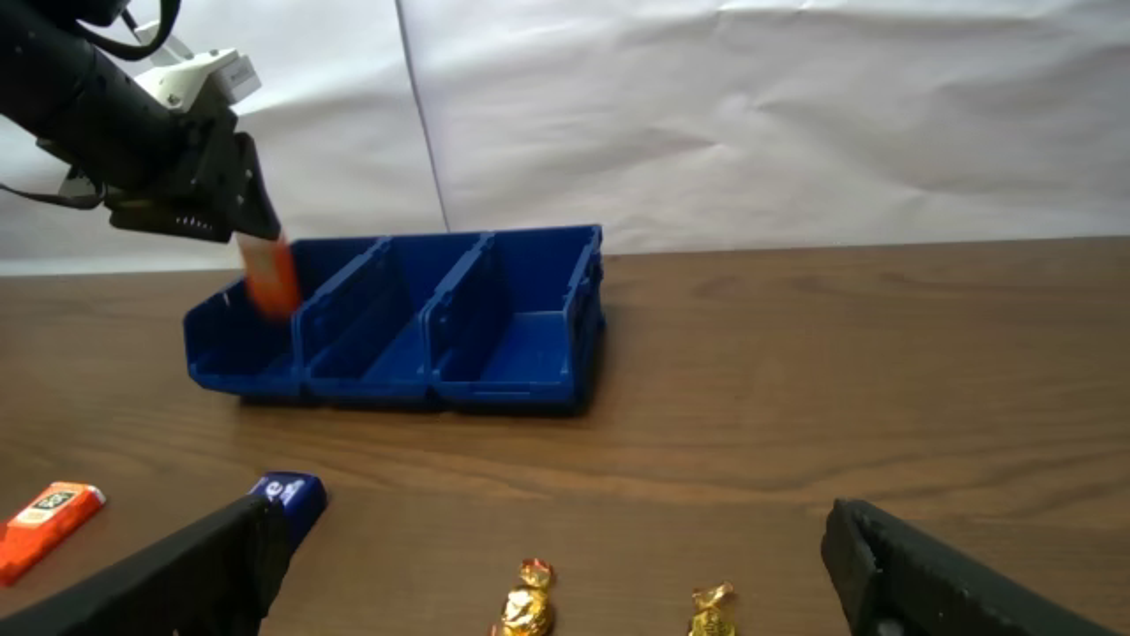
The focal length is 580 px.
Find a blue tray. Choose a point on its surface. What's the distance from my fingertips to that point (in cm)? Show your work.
Where the fingertips would meet: pixel (563, 501), depth ≈ 9.9 cm
Blue tray: pixel (445, 318), depth ≈ 39.9 cm
Forward = object depth − fingertip depth = 39.9 − 9.9 = 30.0 cm
Right of the fingertips ≈ -8.0 cm
Down from the fingertips ≈ -3.4 cm
Straight-line distance = √(forward² + right² + down²) = √(30.0² + (-8.0)² + (-3.4)²) = 31.2 cm
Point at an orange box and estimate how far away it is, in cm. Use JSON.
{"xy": [67, 502], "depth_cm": 35.9}
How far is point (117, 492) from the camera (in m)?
0.387
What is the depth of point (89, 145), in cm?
31.4
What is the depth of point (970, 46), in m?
0.460
